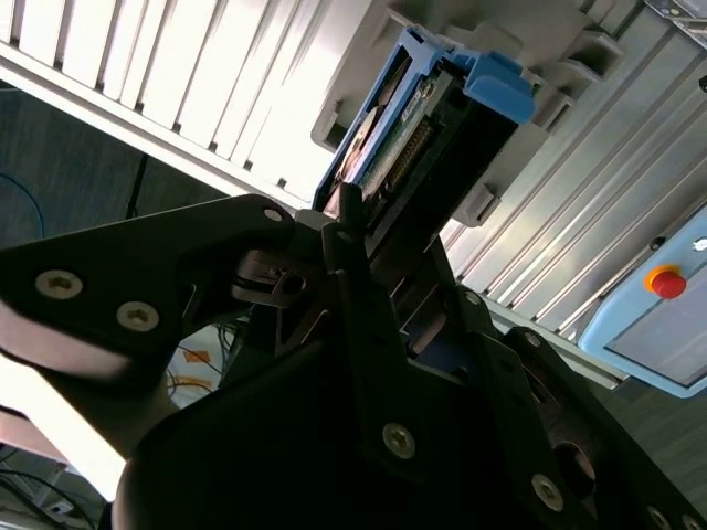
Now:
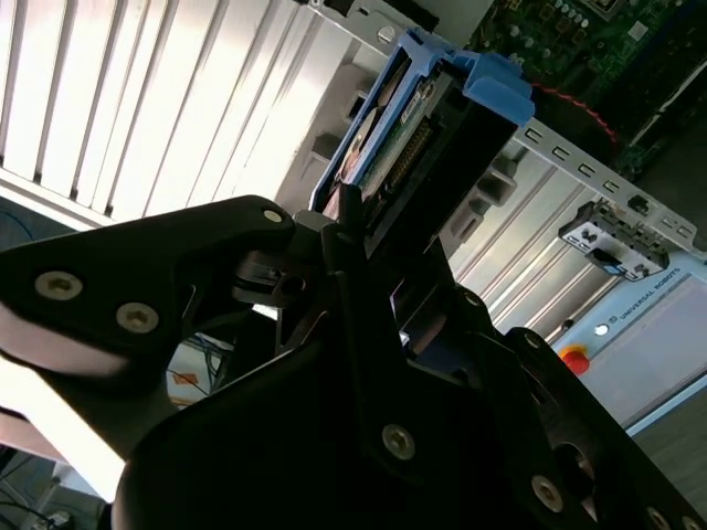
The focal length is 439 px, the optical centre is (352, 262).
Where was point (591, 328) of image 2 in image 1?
[688, 244]
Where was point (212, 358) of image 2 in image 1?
[226, 333]
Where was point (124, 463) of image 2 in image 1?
on the gripper
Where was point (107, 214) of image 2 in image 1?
[138, 110]
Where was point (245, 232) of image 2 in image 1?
on the gripper
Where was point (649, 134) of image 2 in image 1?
out of view
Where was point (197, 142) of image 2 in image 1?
[246, 15]
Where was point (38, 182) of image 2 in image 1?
[58, 69]
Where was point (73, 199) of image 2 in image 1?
[99, 90]
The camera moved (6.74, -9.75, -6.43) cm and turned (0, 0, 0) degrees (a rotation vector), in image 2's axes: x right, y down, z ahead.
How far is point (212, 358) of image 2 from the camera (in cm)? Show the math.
Match in image 1: (226, 333)
Lens distortion: small
Without the rotation = (226, 333) rotated by (0, 0, 0) degrees = (226, 333)
Parallax in y = 333 − 358 = -25 px
Pixels from centre = 333 − 262 = 71 px
Depth = (focal length × move down − pixels from centre × move ahead) / parallax = (439 × (-9.75) − 71 × (-6.43)) / (-25) = (-4280.25 − (-456.53)) / (-25) = -3823.72 / (-25) = 152.9 cm
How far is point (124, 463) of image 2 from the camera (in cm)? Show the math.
Match in image 1: it moves with the camera, so can't triangulate
Estimated depth ≈ 6.1 cm
